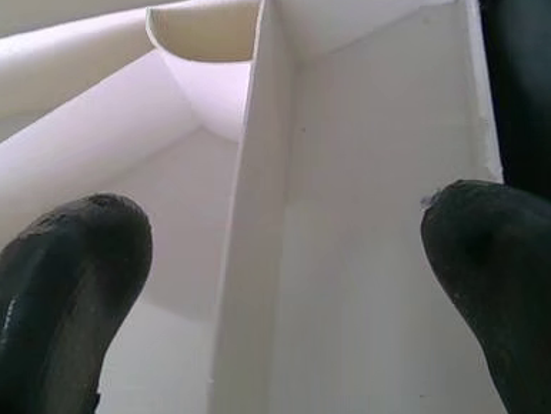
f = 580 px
How far back from the lens is the point at (541,267)? -> I'd say 0.072 m.
What's the distance to the point at (493,317) from the camera position? -> Around 0.084 m.
In terms of distance from the camera, does the point at (277,9) exceed the point at (4,303)? Yes or no? -> yes
Using depth, how far is the point at (127,273) from the point at (277,9)? -> It's about 0.141 m.
depth of the point at (79,257) -> Somewhere near 0.074 m.
